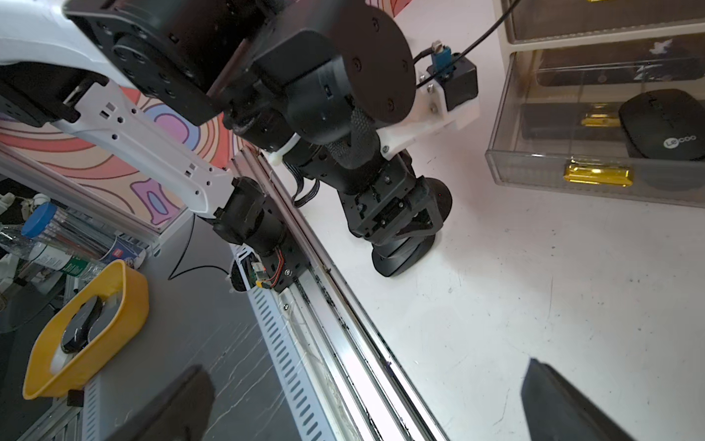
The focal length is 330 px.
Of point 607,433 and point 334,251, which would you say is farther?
point 334,251

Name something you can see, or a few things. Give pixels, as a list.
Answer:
- drawer (529, 164)

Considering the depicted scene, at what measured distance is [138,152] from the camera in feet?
1.325

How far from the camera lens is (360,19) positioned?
161mm

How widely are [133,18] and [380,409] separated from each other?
413mm

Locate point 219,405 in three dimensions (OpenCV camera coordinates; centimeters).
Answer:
(-19.3, 25.0, 52.5)

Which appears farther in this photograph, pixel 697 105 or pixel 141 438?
pixel 697 105

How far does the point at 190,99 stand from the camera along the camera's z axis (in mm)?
200

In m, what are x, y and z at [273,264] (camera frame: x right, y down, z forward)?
(-0.133, 0.067, 0.584)

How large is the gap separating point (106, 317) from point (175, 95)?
656 millimetres

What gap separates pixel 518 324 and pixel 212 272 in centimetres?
54.4

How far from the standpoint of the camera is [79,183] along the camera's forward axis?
2.235ft

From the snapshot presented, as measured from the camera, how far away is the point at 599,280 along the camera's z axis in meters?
0.350

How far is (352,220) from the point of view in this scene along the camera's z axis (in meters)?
0.295

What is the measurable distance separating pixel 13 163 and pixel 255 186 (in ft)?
1.371

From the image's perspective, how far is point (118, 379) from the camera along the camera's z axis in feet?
2.160

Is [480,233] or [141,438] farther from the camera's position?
[480,233]

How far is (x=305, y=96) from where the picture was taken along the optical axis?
18.3 centimetres
